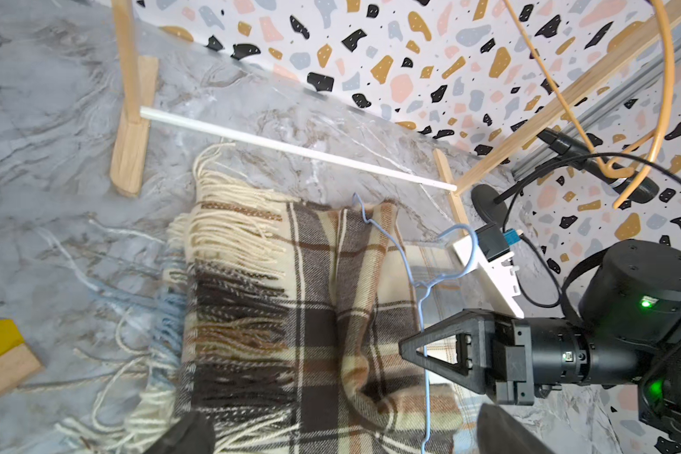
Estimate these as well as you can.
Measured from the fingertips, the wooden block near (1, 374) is 31.3 cm away.
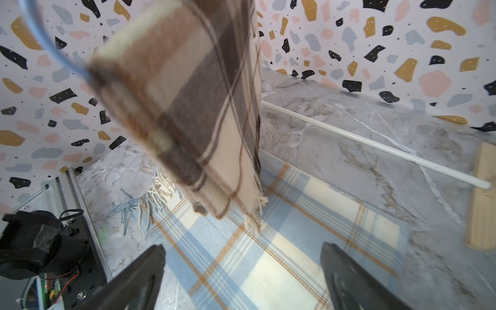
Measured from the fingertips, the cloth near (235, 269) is 24.8 cm away.
